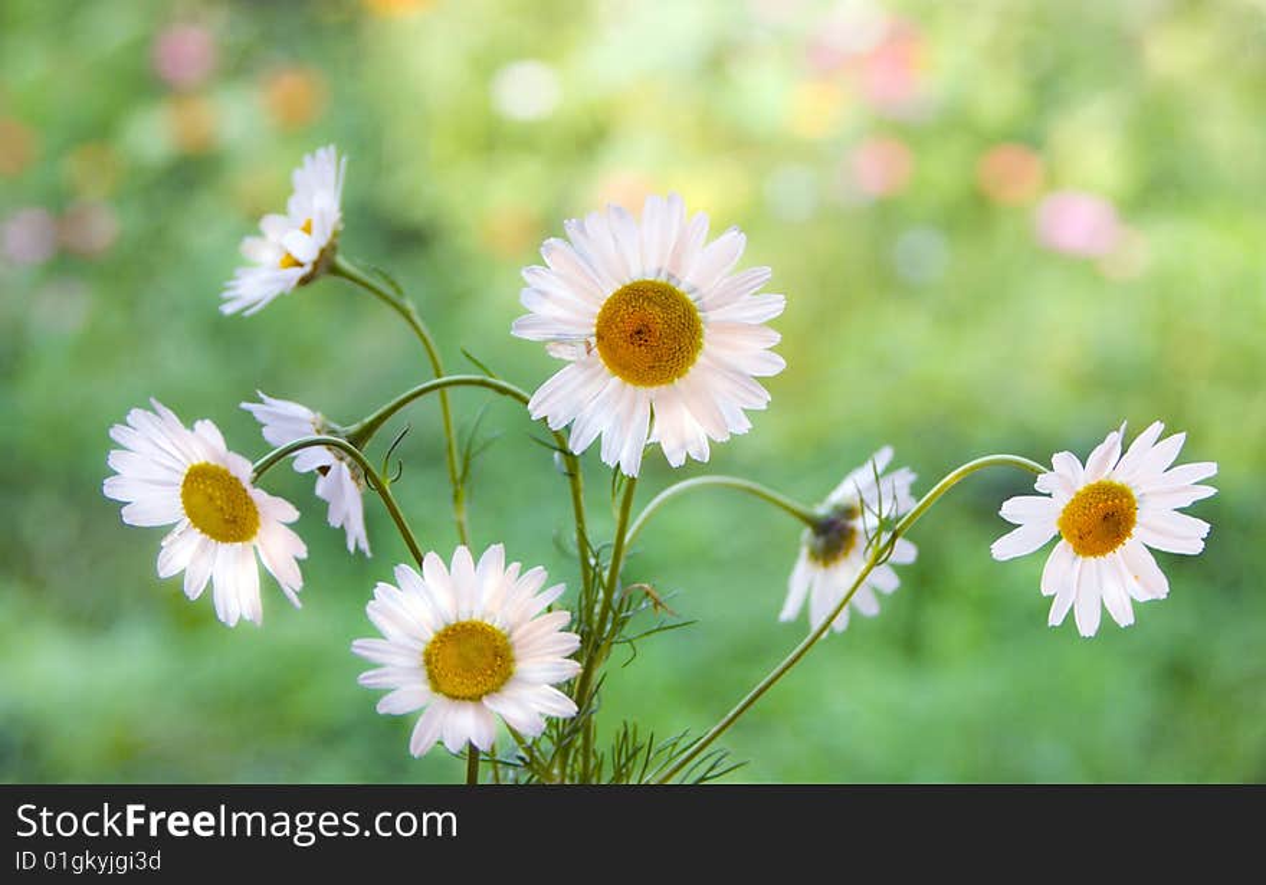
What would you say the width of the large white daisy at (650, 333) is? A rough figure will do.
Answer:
Approximately 0.04 meters
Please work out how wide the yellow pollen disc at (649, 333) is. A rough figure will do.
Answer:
Approximately 0.02 meters
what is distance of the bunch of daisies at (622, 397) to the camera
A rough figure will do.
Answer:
Approximately 0.35 meters
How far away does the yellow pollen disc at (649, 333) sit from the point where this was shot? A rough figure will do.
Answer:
Approximately 0.35 meters
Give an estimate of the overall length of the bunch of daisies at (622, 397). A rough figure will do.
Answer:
Approximately 0.18 meters
